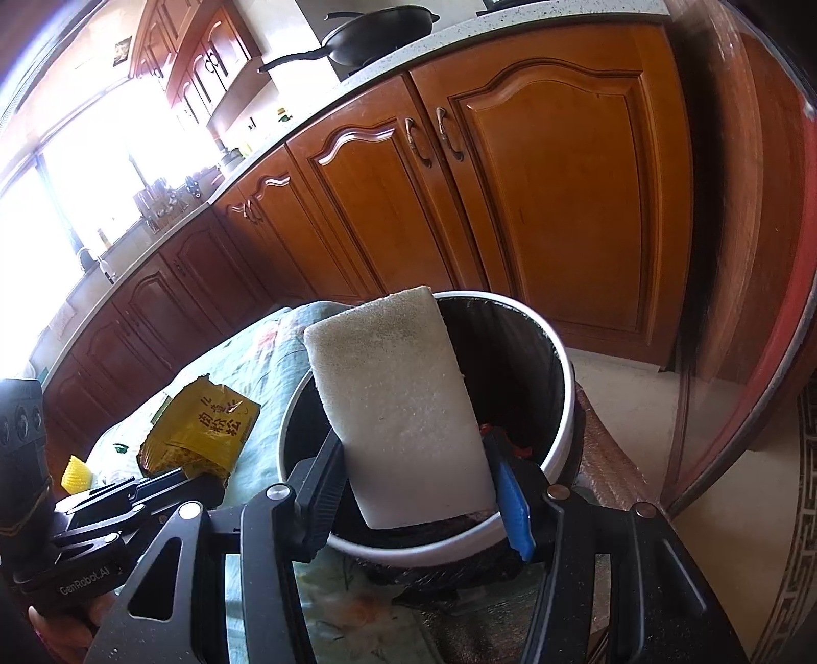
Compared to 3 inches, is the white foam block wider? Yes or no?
no

